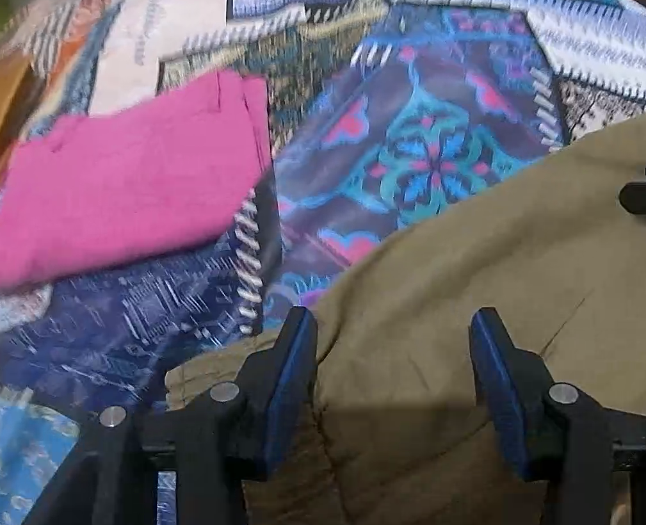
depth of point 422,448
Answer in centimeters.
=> 10.1 cm.
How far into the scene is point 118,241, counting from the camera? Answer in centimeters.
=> 22.6 cm.
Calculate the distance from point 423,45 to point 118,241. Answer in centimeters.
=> 23.5 cm.
